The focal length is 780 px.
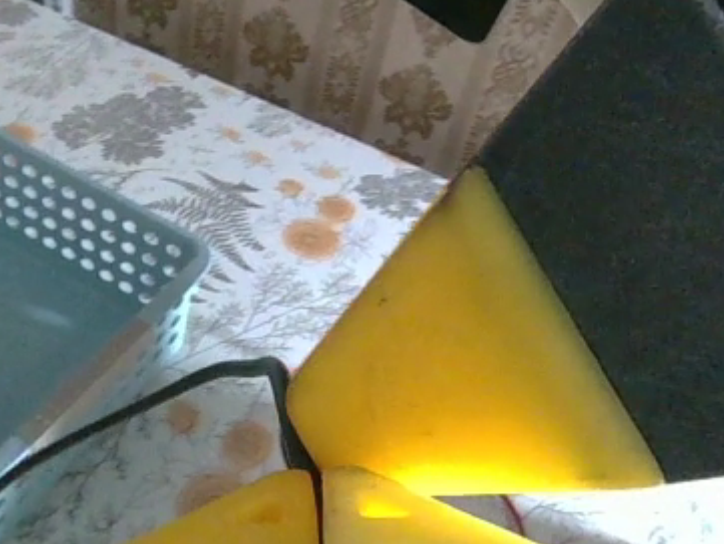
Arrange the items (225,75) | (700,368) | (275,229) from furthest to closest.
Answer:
(225,75) → (275,229) → (700,368)

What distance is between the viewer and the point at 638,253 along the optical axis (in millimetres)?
78

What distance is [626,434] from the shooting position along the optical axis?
7.6cm

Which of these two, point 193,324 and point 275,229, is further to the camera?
point 275,229

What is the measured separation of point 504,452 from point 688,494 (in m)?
0.443

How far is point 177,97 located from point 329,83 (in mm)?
142

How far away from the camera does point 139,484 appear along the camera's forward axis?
0.399 metres

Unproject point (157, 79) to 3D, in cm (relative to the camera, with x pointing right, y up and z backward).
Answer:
(-17.8, 16.7, -65.9)

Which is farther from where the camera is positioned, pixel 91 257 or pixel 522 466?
pixel 91 257

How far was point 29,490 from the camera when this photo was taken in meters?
0.358

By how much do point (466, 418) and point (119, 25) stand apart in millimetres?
776

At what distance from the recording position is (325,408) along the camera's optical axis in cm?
9.1

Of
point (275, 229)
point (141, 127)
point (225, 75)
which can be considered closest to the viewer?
point (275, 229)

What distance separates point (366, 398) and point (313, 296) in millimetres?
433

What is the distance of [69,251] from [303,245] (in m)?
0.162

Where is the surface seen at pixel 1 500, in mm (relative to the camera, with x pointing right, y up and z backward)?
(-157, -99, -334)

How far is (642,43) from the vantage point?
8.0 centimetres

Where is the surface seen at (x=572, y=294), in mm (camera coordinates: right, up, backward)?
(20, -2, -77)

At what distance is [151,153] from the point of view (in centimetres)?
58.8

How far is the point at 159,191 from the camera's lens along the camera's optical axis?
558 mm

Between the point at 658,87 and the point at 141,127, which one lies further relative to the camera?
the point at 141,127

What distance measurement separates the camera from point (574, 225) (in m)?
0.078

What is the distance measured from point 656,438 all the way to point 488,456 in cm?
1.6
